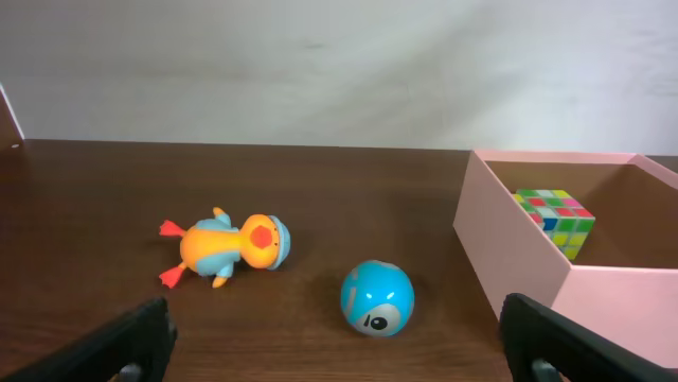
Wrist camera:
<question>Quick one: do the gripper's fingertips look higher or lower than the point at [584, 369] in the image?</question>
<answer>Higher</answer>
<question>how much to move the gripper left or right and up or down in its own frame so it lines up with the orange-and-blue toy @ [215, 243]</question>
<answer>Left 11.3 cm, down 10.7 cm</answer>
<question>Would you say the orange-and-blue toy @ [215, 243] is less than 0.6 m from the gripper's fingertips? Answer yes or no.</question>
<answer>Yes</answer>
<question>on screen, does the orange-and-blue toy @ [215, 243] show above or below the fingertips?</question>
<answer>Above</answer>
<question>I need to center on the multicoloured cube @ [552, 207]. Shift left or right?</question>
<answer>Right</answer>
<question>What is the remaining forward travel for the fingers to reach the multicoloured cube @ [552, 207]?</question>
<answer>24.2 cm</answer>
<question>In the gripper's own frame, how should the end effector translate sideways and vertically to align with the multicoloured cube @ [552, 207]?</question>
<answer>Right 22.1 cm, down 9.9 cm</answer>
